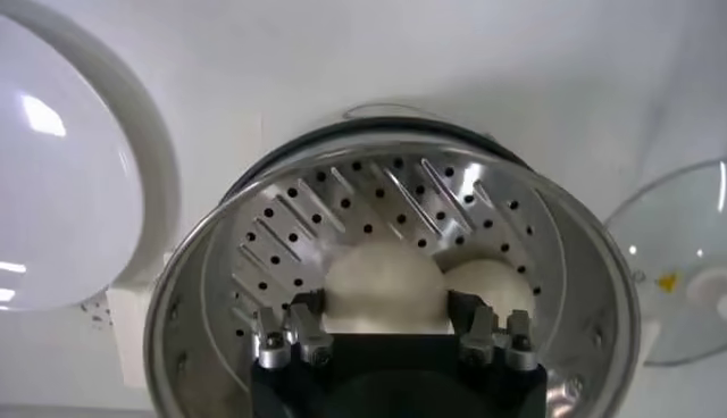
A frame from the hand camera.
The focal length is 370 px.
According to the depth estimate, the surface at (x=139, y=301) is 22.6 cm from the camera.
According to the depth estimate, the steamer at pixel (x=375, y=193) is 25.9 cm from the camera.
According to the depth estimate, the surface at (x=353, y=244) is 27.3 cm from the camera.
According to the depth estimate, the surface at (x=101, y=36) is 34.3 cm from the camera.
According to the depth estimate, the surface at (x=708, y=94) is 38.8 cm from the camera.
